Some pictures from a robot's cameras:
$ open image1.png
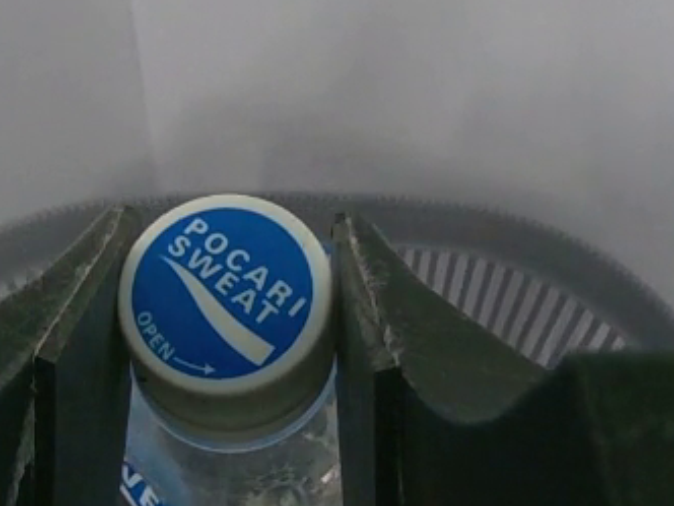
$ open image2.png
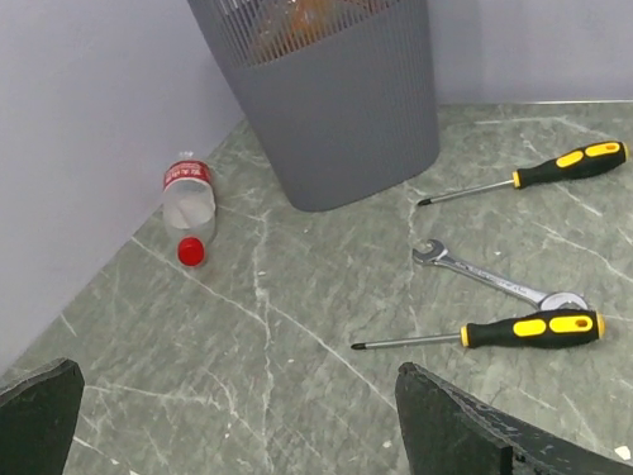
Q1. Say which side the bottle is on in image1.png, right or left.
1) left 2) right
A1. 1

